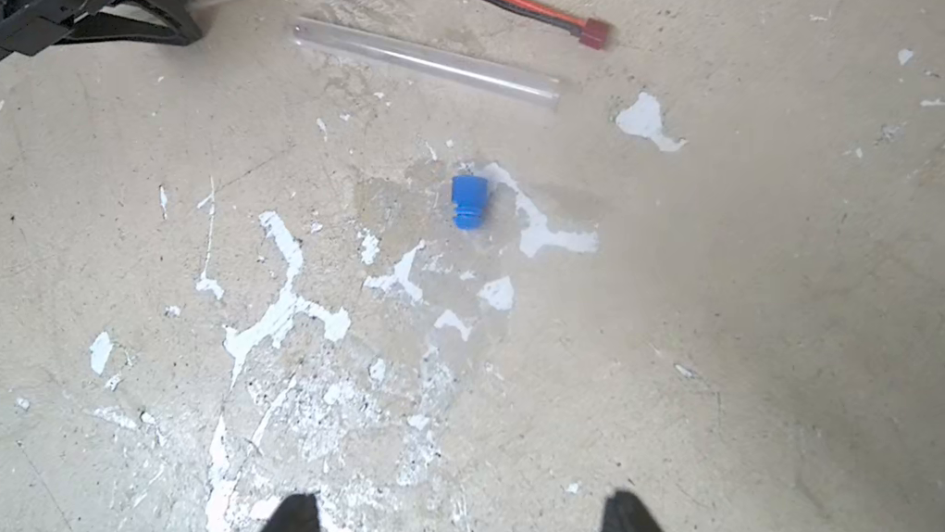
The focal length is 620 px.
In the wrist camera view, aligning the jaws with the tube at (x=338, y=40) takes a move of 2.5 inches to the left and 0.1 inches up.
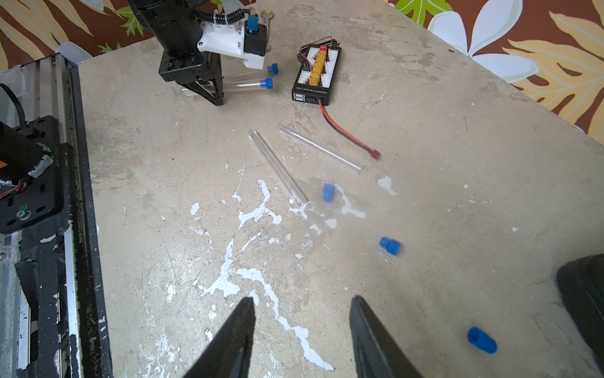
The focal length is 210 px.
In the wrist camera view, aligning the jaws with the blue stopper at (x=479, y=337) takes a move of 7.0 inches to the right and 5.1 inches down.
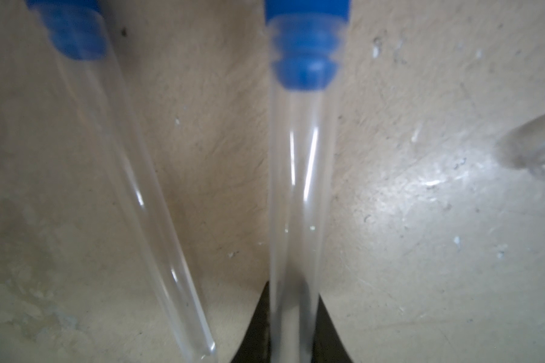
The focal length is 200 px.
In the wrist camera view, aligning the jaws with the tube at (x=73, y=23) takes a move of 2.4 inches to the left and 3.9 inches up.
